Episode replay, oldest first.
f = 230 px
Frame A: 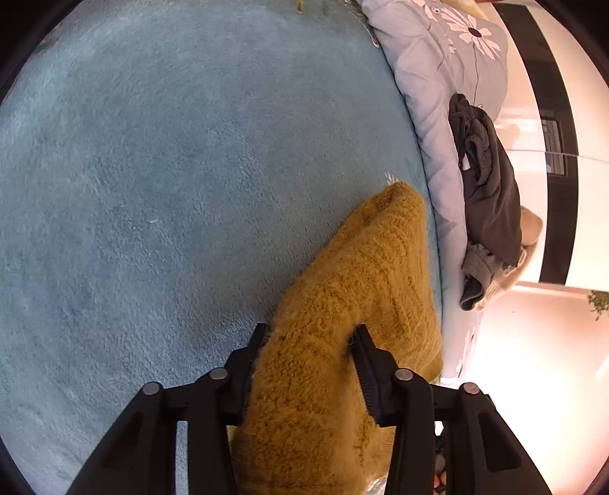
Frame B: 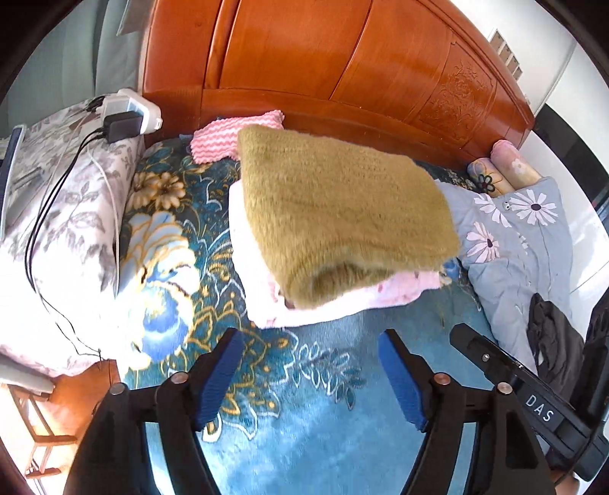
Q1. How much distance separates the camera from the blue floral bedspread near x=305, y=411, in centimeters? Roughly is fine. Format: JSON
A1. {"estimate_cm": 23}

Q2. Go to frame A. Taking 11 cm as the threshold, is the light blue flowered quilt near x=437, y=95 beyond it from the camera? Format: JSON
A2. {"estimate": true}

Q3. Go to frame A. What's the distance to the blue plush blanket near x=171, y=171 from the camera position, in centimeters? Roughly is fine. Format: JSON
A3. {"estimate_cm": 8}

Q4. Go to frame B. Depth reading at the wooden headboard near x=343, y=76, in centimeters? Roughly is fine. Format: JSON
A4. {"estimate_cm": 40}

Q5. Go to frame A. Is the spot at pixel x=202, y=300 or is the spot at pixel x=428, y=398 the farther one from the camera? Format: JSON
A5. {"estimate": "spot at pixel x=202, y=300"}

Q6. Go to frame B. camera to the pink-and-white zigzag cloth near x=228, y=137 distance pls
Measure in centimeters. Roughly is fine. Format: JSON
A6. {"estimate_cm": 39}

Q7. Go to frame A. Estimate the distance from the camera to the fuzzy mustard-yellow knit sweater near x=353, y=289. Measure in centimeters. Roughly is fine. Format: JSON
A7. {"estimate_cm": 11}

